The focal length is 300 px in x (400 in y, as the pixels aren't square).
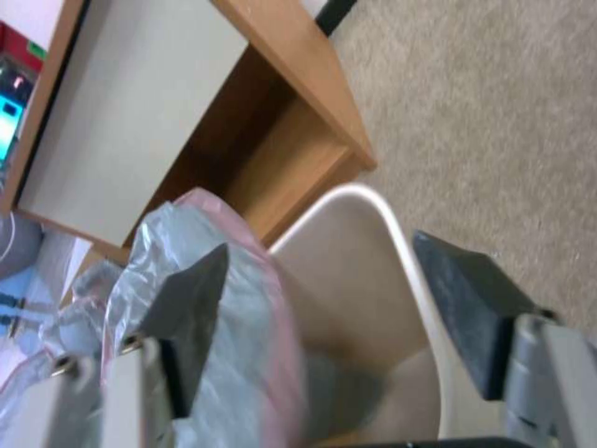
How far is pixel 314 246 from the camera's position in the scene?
26.3 centimetres

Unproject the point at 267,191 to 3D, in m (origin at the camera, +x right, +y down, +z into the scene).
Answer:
(-0.069, -0.051, 0.648)

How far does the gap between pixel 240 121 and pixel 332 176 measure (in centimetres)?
33.9

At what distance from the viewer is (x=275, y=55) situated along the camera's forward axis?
1.265ft

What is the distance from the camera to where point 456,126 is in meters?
0.474

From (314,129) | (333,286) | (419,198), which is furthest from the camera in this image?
(314,129)

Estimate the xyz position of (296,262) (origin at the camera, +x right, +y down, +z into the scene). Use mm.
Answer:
(-3, 26, 275)

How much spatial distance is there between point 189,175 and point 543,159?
69.0cm

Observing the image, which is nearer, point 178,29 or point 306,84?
point 178,29

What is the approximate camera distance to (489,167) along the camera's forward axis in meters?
0.425

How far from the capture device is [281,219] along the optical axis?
60.4cm

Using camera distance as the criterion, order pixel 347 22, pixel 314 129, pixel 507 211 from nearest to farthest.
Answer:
1. pixel 507 211
2. pixel 314 129
3. pixel 347 22

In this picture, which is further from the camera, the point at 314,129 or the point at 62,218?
the point at 314,129

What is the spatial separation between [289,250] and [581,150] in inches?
14.34

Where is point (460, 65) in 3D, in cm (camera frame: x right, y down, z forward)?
(26.3, -19.5, 49.4)

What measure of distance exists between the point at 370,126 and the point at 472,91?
0.179 meters

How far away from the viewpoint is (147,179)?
464mm

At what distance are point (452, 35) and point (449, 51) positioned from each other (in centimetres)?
2.4

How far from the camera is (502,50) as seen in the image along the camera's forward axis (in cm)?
45.4

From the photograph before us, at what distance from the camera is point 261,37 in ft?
1.212

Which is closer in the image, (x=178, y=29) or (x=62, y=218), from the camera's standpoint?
(x=178, y=29)

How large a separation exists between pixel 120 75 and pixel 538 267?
52.9 cm

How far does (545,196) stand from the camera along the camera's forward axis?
14.54 inches
